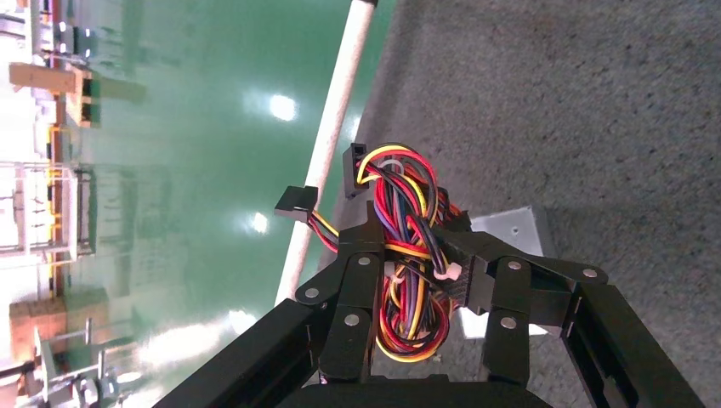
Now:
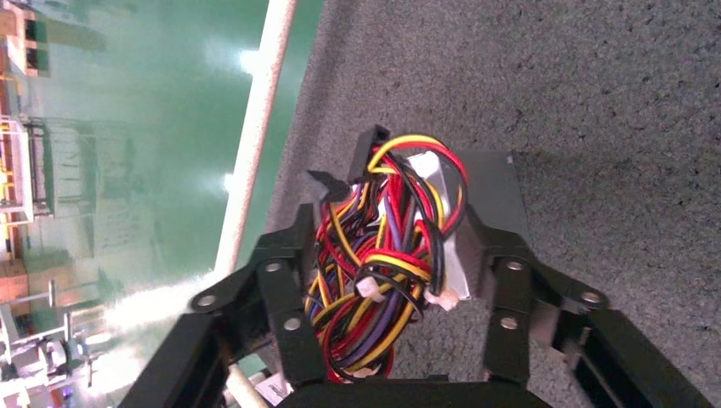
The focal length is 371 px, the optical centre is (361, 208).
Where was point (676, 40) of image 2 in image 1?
[674, 122]
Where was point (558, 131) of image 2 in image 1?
[581, 191]
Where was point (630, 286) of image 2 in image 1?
[655, 326]
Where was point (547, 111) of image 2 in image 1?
[571, 175]
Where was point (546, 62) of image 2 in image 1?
[567, 135]
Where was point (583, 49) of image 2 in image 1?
[598, 126]
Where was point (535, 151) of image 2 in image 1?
[562, 208]
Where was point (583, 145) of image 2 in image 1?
[604, 204]
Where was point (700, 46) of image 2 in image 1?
[694, 127]
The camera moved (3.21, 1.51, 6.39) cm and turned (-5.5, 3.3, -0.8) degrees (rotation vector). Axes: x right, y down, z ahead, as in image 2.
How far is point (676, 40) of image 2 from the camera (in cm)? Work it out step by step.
In image 1: (674, 122)
Lens distortion: small
Corrected for the turn = (674, 122) rotated by (5.5, -3.3, 0.8) degrees = (648, 93)
Parallax in y = 93 - 40 = 53 px
Pixels from centre = 93 - 208 = -115 px
Depth = (focal length × move down - pixels from centre × move ahead) / parallax = (371 × 1.51 - (-115) × 6.39) / 53 = (560.21 - (-734.85)) / 53 = 1295.06 / 53 = 24.4 cm
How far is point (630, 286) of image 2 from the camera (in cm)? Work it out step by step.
In image 1: (655, 326)
Lens distortion: small
Corrected for the turn = (655, 326) rotated by (5.5, -3.3, 0.8) degrees = (614, 287)
Parallax in x = 614 - 630 = -16 px
Pixels from centre = 614 - 361 = 253 px
Depth = (focal length × move right - pixels from centre × move ahead) / parallax = (371 × 3.21 - 253 × 6.39) / (-16) = (1190.91 - 1616.67) / (-16) = -425.76 / (-16) = 26.6 cm
